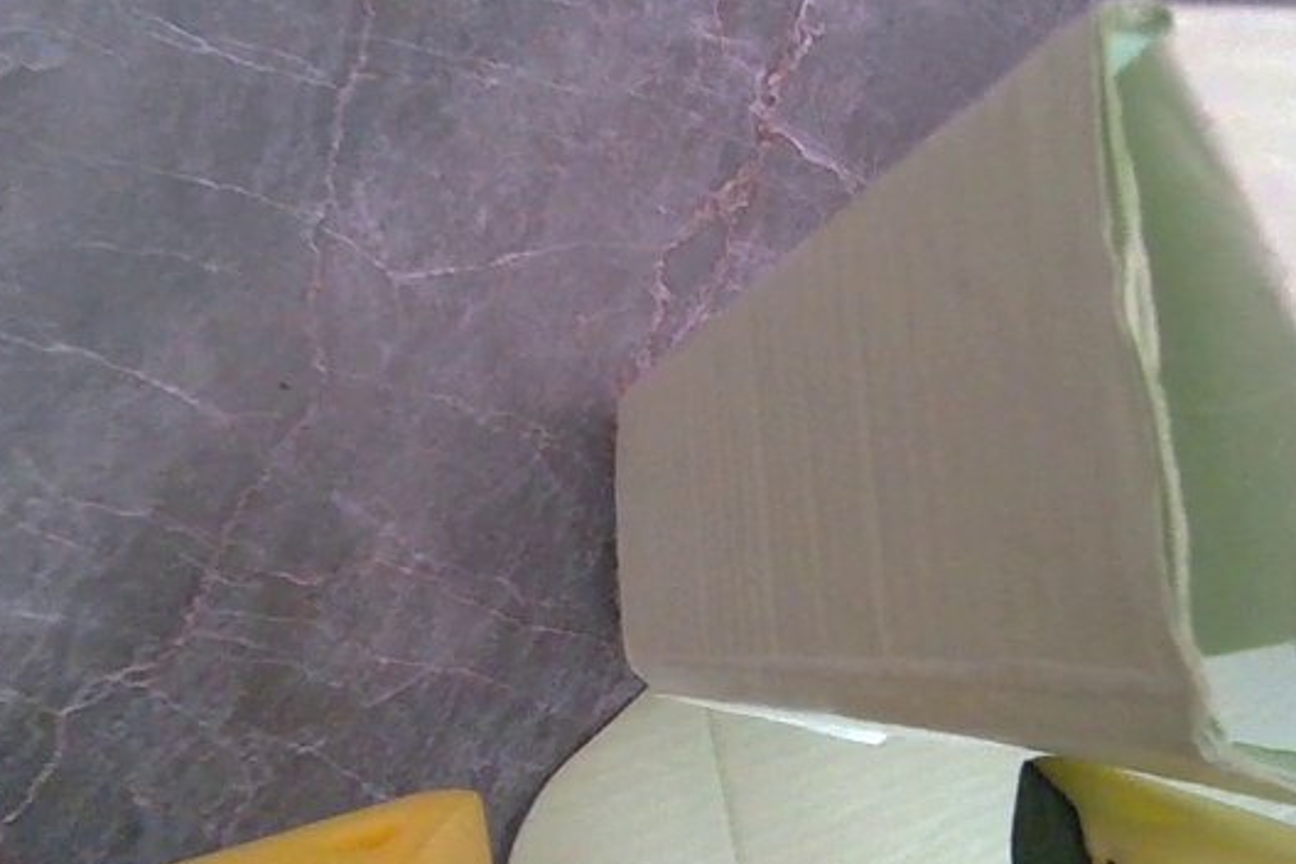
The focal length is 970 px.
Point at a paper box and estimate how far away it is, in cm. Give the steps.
Position in the image: (1145, 389)
Opposite edges: (1070, 751), (1104, 8)
Size in the image = √((1104 - 1070)² + (751 - 8)²) = 744 px
Physical size ≈ 4.7 cm
Distance from the camera = focal length · physical size / size in the image = 970 · 4.7 / 744 = 6.1 cm
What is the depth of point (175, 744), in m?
0.12
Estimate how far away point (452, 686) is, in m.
0.14
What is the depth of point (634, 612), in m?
0.14
